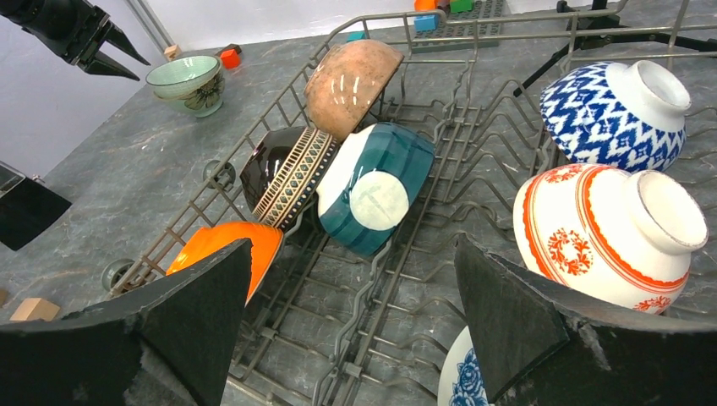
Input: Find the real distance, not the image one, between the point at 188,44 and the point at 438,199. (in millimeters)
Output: 800 millimeters
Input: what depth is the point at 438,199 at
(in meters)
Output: 0.355 meters
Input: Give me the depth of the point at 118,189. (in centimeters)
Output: 53.8 centimeters
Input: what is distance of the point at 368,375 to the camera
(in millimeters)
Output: 266 millimeters
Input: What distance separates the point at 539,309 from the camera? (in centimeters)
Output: 8.1 centimeters
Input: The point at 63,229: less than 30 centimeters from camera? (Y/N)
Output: N
